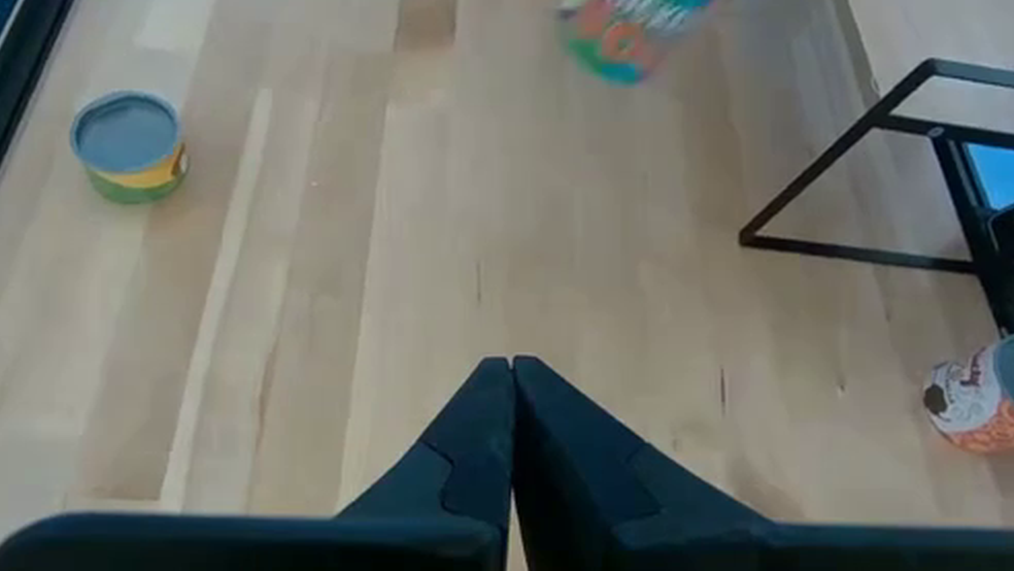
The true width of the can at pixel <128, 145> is 2.3 inches.
